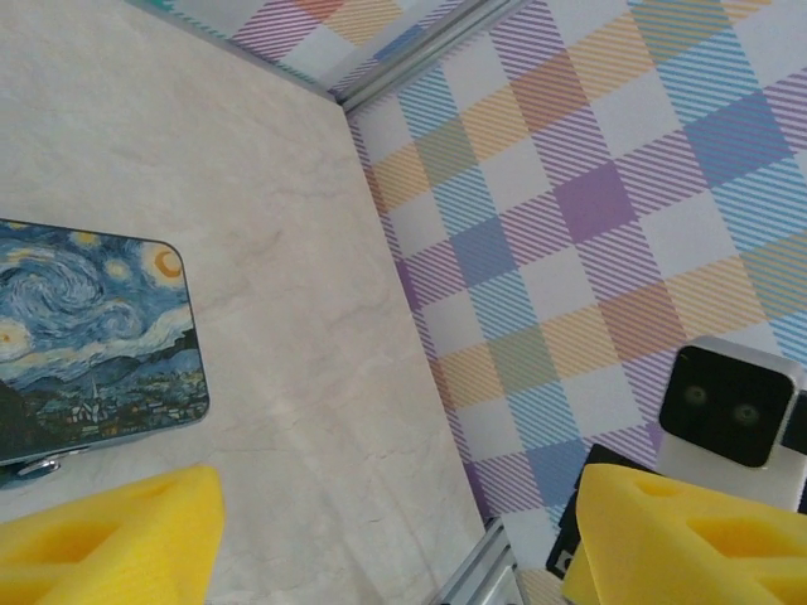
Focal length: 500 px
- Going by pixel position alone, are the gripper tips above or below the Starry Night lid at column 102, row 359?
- Below.
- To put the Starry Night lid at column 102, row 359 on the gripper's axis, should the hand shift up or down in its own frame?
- Down.
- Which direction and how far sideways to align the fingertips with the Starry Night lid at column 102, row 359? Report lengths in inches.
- 6.7 inches to the left.
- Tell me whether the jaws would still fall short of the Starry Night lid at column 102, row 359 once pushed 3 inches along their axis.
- Yep.
